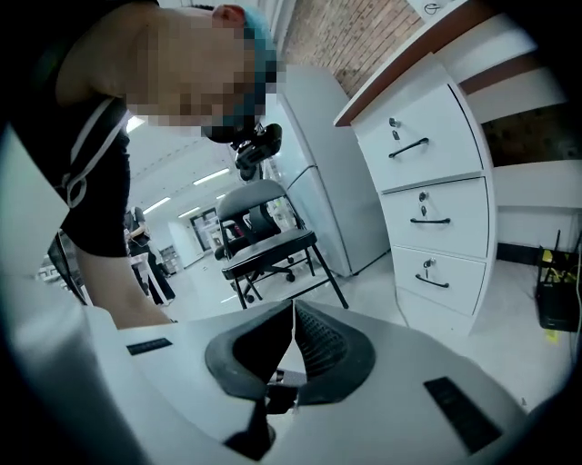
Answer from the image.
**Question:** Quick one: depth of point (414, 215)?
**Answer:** 310 millimetres.

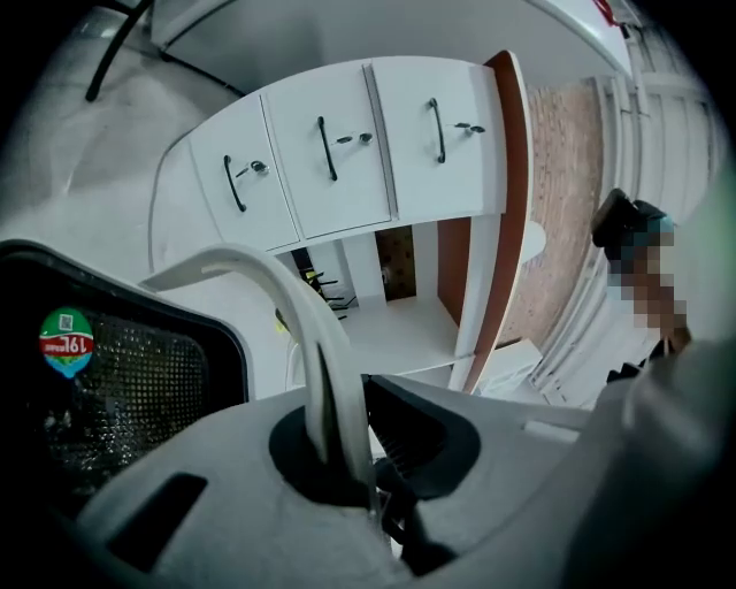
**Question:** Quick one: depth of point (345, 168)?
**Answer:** 267 millimetres.

